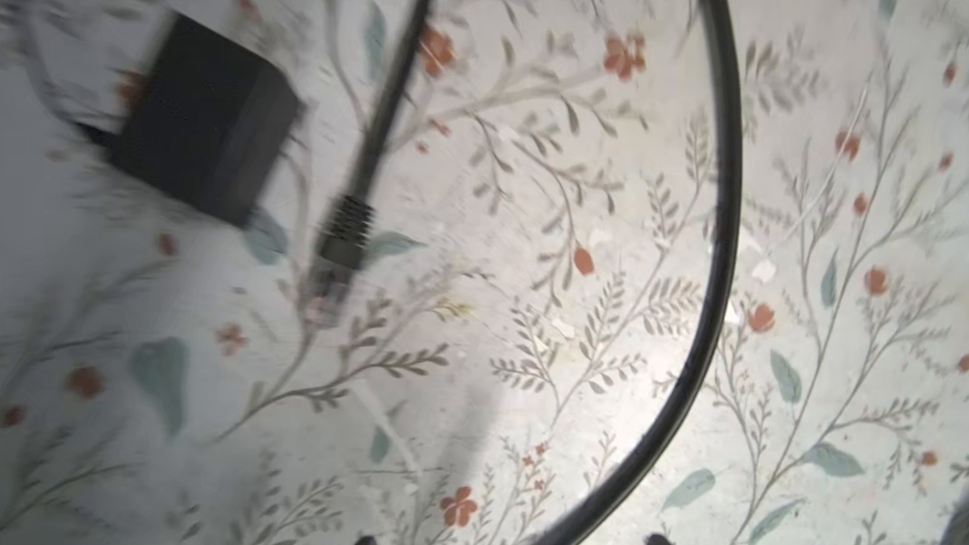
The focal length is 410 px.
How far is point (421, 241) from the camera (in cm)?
15.6
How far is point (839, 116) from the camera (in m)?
0.177
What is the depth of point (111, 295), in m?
0.143
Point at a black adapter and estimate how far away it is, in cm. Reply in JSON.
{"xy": [200, 137], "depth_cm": 12.3}
